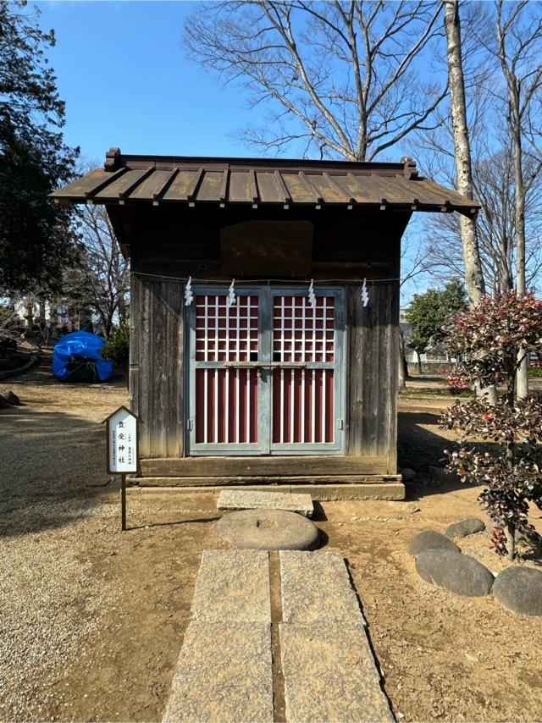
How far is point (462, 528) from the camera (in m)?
4.46
